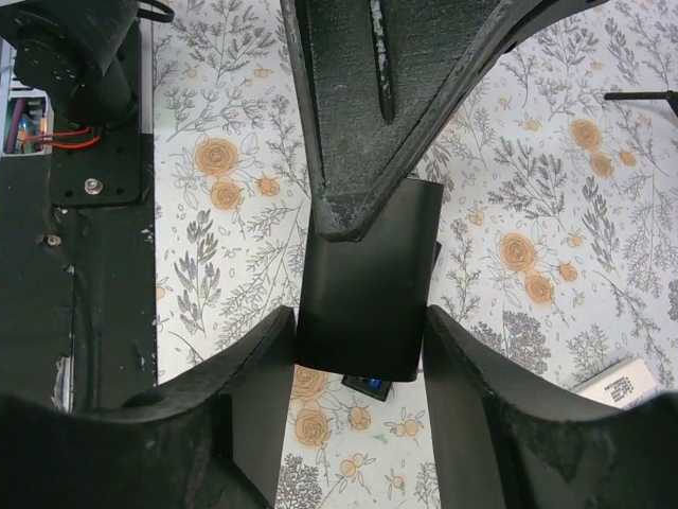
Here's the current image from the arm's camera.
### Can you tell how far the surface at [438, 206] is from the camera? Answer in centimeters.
14 centimeters

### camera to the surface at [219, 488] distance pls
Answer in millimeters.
71 millimeters

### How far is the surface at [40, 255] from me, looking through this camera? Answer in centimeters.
38 centimeters

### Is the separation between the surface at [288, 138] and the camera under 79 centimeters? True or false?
true

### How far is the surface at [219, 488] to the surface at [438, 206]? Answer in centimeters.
10 centimeters

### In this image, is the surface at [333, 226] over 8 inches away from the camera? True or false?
false

